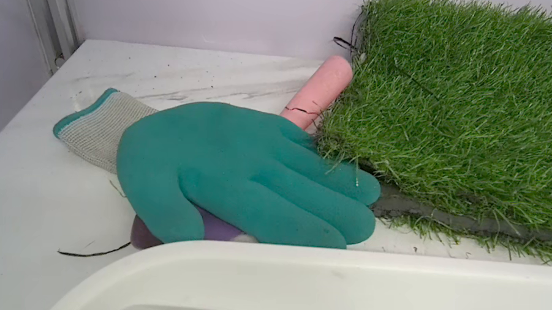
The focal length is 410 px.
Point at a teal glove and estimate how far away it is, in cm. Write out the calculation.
Pixel: (229, 159)
Opposite edges: (117, 169), (373, 178)
Apparent span = √((373 - 117)² + (178 - 169)²) = 256 px
True span ≈ 15.4 cm
Depth = focal length × true span / apparent span = 410 × 15.4 / 256 = 24.7 cm
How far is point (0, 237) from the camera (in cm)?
24.3
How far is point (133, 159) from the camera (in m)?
0.252
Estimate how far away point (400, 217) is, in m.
0.257
